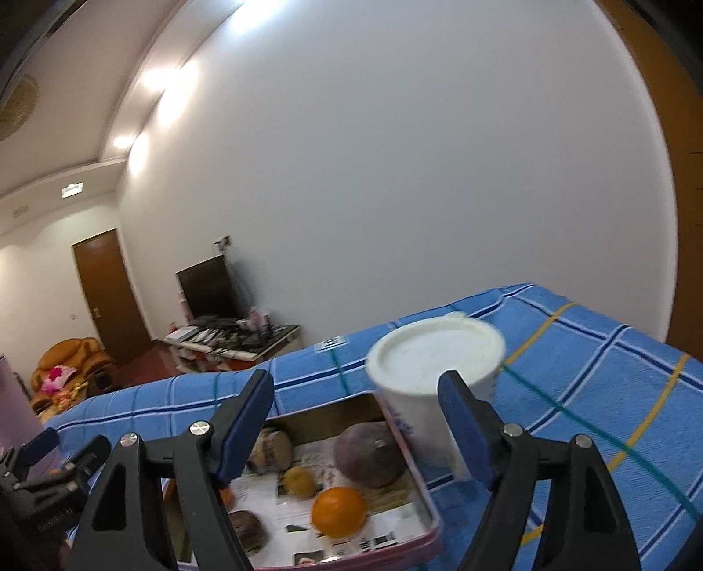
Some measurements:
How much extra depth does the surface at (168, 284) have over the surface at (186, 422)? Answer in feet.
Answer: 7.1
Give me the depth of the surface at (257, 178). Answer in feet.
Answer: 4.5
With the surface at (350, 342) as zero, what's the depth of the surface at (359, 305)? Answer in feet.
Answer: 3.4
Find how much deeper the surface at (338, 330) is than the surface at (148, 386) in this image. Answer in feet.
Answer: 3.9
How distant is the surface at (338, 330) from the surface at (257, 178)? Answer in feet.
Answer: 3.2
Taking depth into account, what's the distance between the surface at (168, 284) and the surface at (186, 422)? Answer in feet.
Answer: 9.3
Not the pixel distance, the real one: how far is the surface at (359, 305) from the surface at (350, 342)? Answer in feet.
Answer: 3.4
